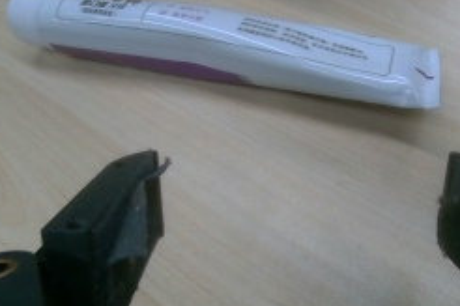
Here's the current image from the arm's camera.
[request] How wide do my fingers need to spread to hold the toothpaste tube?
[reply] 29 millimeters
[request] Please, the length of the toothpaste tube?
[reply] 198 millimeters
[request] From the camera, how far is the toothpaste tube?
[reply] 164 millimeters
